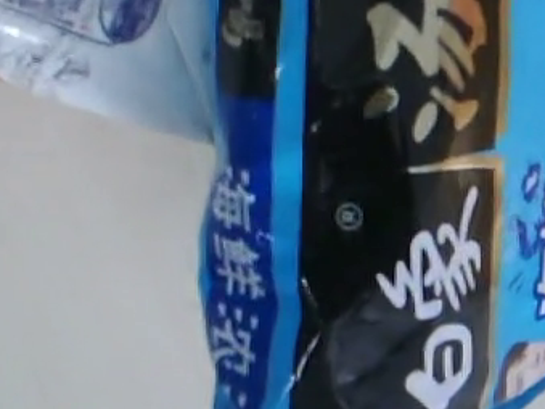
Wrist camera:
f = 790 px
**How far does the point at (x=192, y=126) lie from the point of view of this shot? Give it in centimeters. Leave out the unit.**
15.6

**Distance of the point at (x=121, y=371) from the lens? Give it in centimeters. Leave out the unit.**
22.1

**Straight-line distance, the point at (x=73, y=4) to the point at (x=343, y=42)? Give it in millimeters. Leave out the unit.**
59

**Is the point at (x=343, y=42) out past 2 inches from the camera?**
yes

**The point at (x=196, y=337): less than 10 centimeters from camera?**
no

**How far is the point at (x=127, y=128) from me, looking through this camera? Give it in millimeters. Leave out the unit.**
202

